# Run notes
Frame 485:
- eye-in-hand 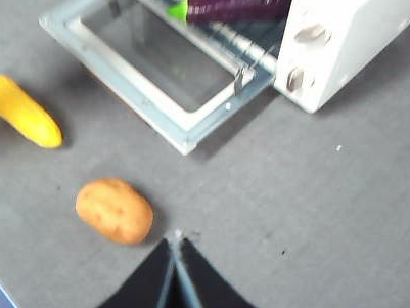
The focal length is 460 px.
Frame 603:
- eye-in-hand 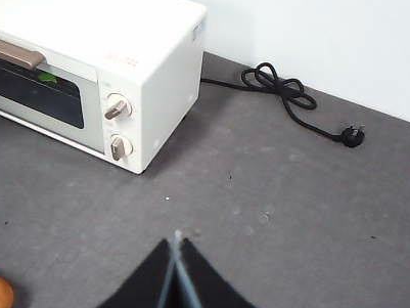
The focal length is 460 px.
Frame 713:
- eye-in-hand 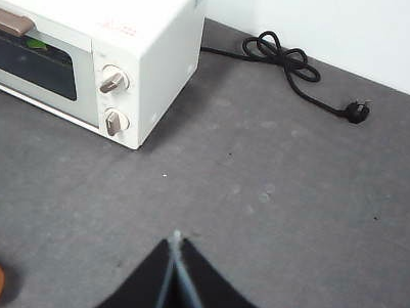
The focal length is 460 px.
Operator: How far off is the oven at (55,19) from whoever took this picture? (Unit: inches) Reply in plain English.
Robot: Looks like 20.8 inches.
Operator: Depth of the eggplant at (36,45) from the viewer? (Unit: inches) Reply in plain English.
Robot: It's about 22.8 inches away.
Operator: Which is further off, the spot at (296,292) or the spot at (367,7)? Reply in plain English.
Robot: The spot at (367,7), I'd say.
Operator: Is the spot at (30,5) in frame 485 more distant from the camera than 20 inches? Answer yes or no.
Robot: Yes
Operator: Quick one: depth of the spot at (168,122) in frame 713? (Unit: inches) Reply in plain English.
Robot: About 28.7 inches from the camera.
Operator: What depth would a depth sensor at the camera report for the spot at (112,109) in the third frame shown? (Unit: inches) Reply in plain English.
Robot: It's about 23.6 inches away.
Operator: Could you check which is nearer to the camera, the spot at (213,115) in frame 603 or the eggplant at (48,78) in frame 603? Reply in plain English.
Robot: That would be the eggplant at (48,78) in frame 603.
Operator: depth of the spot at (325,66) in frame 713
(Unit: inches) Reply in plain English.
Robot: Around 34.3 inches.
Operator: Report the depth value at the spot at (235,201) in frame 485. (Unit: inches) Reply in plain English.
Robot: 21.9 inches.
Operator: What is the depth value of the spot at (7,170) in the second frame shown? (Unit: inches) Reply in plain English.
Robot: 27.3 inches.
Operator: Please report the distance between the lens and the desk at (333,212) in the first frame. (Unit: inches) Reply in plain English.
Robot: The depth is 21.8 inches.
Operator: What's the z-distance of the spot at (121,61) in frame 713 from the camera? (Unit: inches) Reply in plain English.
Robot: The spot at (121,61) in frame 713 sits about 20.9 inches away.
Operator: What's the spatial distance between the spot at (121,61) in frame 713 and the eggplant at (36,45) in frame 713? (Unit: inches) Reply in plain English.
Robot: That's roughly 5.2 inches.
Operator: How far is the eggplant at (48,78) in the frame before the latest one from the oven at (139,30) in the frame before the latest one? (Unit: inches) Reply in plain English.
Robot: Estimated: 5.6 inches.
